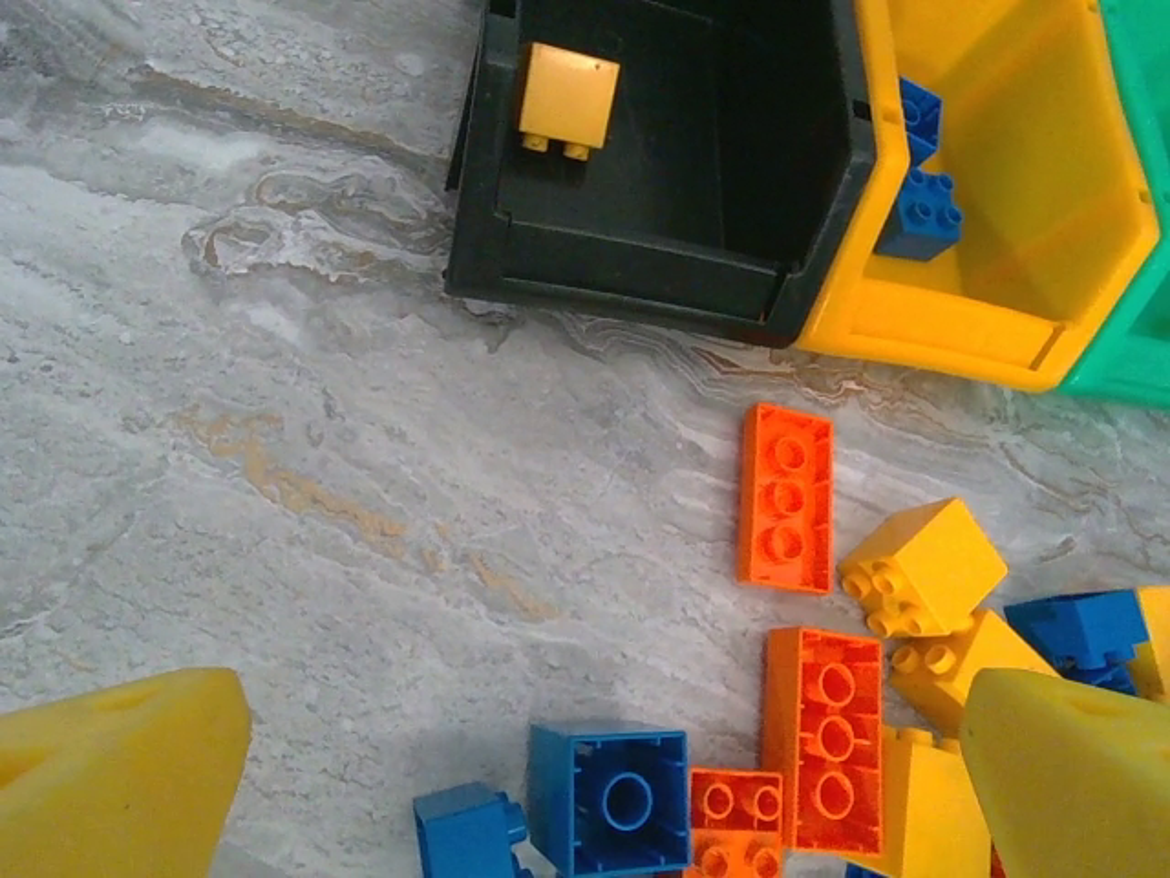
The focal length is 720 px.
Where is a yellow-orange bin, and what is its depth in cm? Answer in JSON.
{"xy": [1037, 154], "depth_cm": 29.2}
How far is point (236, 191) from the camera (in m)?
0.229
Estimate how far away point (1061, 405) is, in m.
0.327
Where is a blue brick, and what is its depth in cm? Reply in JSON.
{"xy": [924, 227], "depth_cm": 29.7}
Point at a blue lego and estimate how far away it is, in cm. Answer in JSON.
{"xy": [468, 827], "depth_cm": 17.1}
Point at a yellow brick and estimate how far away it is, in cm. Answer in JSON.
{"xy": [927, 566], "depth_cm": 23.7}
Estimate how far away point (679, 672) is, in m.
0.232
